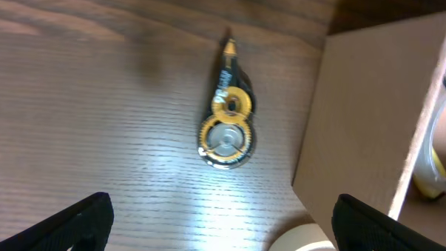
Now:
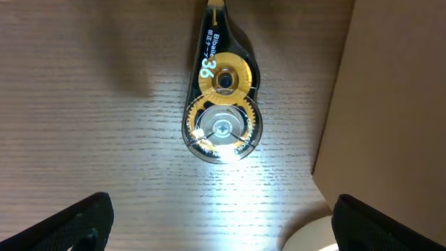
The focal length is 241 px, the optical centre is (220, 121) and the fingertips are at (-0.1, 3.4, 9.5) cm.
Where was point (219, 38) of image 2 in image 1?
[231, 76]
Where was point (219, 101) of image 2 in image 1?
[225, 120]
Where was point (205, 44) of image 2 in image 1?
[219, 79]
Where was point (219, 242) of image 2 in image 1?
[213, 244]
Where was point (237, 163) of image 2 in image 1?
[234, 172]
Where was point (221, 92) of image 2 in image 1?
[228, 114]
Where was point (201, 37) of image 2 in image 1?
[217, 74]
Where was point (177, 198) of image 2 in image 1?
[182, 199]
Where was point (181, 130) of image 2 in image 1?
[195, 141]
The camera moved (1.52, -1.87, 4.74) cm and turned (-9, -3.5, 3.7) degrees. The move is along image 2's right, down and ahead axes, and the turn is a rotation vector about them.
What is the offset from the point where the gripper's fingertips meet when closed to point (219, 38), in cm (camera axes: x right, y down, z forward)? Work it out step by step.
In image 1: (231, 76)
Lens distortion: small
Corrected for the turn = (231, 76) rotated by (9, 3.5, -3.7) degrees = (242, 34)
Disparity in x = 242 − 219 = 23 px
Pixels from centre = 242 − 220 = 22 px
Depth = (focal length × move right − pixels from centre × move ahead) ÷ disparity = (241 × 1.52 − 22 × 4.74) ÷ 23 = (366.32 − 104.28) ÷ 23 = 262.04 ÷ 23 = 11.4 cm
Right of the camera = (x − centre x) × depth ÷ focal length = (219 − 220) × 11.4 ÷ 241 = 0.0 cm
Down from the camera = (y − centre y) × depth ÷ focal length = (38 − 121) × 11.4 ÷ 241 = -3.9 cm
Offset = (right, down, depth) − fingertips = (0.0, -3.9, 11.4) − (-0.1, 3.4, 9.5) = (0.1, -7.3, 1.9) cm
Between the fingers? no
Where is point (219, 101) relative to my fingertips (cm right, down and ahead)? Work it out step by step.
In image 1: (225, 120)
Lens distortion: small
Corrected for the turn = (225, 120) rotated by (9, 3.5, -3.7) degrees = (239, 81)
Disparity in x = 239 − 219 = 20 px
Pixels from centre = 239 − 220 = 19 px
Depth = (focal length × move right − pixels from centre × move ahead) ÷ disparity = (241 × 1.52 − 19 × 4.74) ÷ 20 = (366.32 − 90.06) ÷ 20 = 276.26 ÷ 20 = 13.8 cm
Right of the camera = (x − centre x) × depth ÷ focal length = (219 − 220) × 13.8 ÷ 241 = -0.1 cm
Down from the camera = (y − centre y) × depth ÷ focal length = (101 − 121) × 13.8 ÷ 241 = -1.1 cm
Offset = (right, down, depth) − fingertips = (-0.1, -1.1, 13.8) − (-0.1, 3.4, 9.5) = (0.0, -4.5, 4.3) cm
Between the fingers? no
